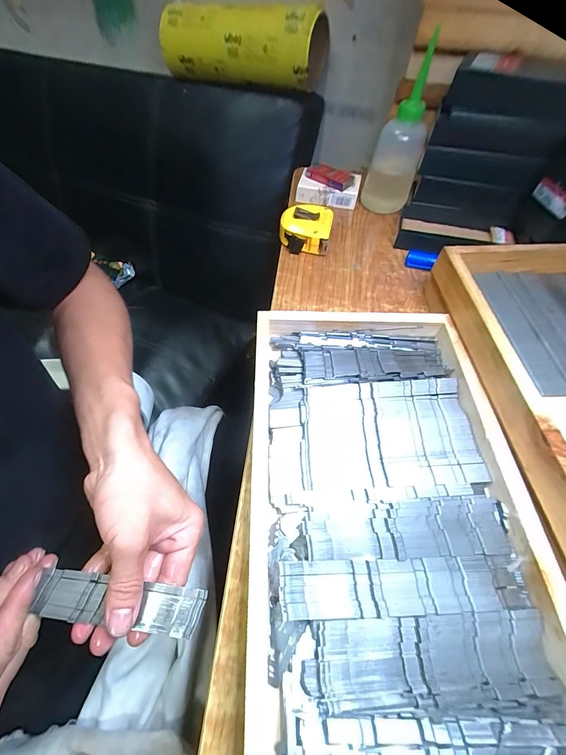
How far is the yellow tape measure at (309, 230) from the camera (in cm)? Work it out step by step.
Opposite edges: (279, 229), (331, 229)
Physical span ≈ 6.9 cm
Span in the image = 331 - 279 = 52 px
Focal length ≈ 300 px
Depth = focal length × physical span / span in the image = 300 × 6.9 / 52 = 39.8 cm
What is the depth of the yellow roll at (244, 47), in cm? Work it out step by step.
Opposite edges: (159, 44), (329, 48)
Physical span ≈ 31.6 cm
Span in the image = √((329 - 159)² + (48 - 44)²) = 170 px
Depth = focal length × physical span / span in the image = 300 × 31.6 / 170 = 55.8 cm
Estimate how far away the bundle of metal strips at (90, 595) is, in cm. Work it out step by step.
Opposite edges: (35, 592), (202, 616)
Physical span ≈ 12.3 cm
Span in the image = √((202 - 35)² + (616 - 592)²) = 169 px
Depth = focal length × physical span / span in the image = 300 × 12.3 / 169 = 21.8 cm
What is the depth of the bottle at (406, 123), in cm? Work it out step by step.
Opposite edges: (439, 26), (376, 213)
Physical span ≈ 25.4 cm
Span in the image = √((439 - 376)² + (213 - 26)²) = 197 px
Depth = focal length × physical span / span in the image = 300 × 25.4 / 197 = 38.7 cm
